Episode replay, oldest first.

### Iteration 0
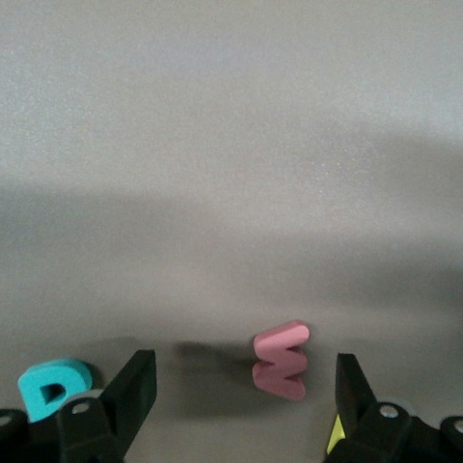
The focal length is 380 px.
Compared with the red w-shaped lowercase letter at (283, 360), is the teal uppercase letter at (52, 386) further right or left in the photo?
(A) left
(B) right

A


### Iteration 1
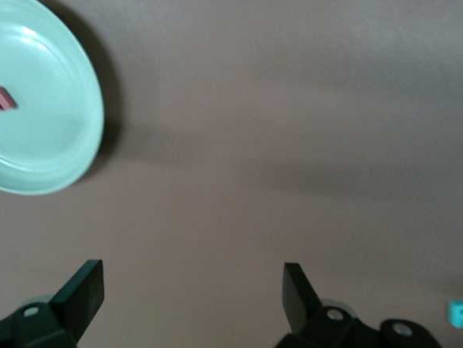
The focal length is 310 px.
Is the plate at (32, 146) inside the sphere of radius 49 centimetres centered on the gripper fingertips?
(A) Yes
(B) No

A

